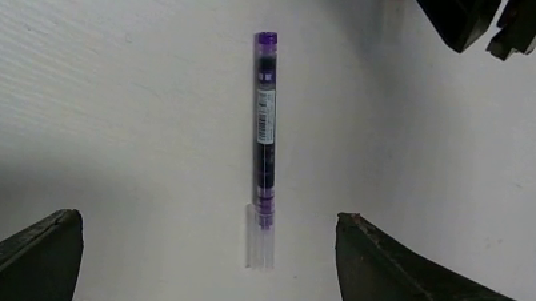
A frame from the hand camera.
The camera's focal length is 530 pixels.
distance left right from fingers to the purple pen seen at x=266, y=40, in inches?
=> Probably 1.0 in right.
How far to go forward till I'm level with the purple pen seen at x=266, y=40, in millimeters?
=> Something like 132 mm.
